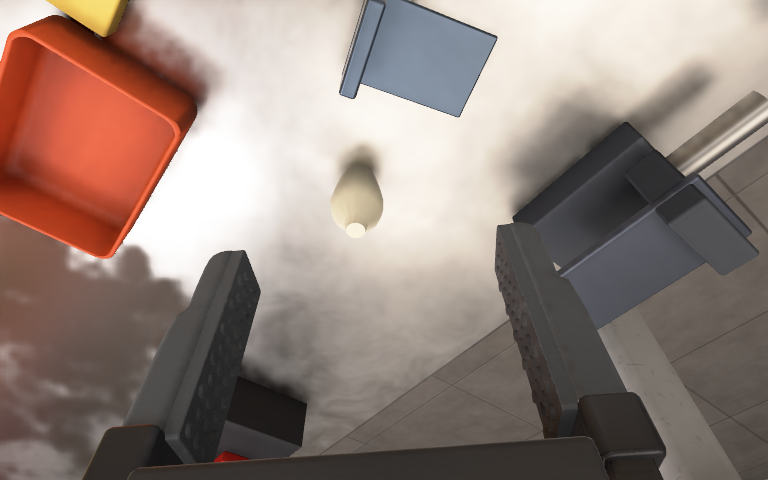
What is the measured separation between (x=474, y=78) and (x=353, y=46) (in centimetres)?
8.2

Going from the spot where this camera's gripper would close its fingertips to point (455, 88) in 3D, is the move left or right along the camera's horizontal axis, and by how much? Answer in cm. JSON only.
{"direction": "right", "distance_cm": 4.8}

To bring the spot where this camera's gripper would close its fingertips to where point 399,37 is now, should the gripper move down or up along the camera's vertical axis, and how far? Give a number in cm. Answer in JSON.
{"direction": "up", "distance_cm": 12.3}

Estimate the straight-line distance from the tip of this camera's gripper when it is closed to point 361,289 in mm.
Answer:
266

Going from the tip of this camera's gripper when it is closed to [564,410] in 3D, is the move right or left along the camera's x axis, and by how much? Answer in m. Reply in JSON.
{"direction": "right", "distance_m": 0.035}

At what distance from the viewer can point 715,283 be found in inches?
61.90

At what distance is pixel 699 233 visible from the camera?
240 mm

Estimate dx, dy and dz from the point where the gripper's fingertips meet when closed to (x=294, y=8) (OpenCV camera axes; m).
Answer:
(-0.047, -0.136, 0.126)

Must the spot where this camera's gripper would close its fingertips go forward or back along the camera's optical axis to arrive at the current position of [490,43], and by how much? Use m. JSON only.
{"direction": "forward", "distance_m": 0.137}

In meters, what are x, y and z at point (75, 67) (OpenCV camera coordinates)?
(-0.184, -0.103, 0.271)

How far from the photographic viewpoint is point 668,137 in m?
0.310

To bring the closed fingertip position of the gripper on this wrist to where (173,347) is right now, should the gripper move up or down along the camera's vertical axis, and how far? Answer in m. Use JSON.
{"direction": "down", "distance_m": 0.018}

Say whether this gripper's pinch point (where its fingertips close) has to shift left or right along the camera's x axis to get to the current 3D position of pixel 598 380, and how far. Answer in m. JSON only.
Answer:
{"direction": "right", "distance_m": 0.042}

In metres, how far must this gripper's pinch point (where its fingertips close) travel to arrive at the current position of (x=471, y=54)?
0.190

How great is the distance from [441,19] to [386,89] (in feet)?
0.166

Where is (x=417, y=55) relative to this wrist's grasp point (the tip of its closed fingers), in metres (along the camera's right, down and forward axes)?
(0.023, -0.115, 0.140)

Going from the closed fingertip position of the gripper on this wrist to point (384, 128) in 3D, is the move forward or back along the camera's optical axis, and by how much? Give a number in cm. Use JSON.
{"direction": "forward", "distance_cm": 17.2}

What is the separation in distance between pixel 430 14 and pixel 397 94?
0.049m

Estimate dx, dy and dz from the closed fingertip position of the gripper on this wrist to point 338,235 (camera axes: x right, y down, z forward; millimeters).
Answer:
(-32, -9, 226)

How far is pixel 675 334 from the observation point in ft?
5.698
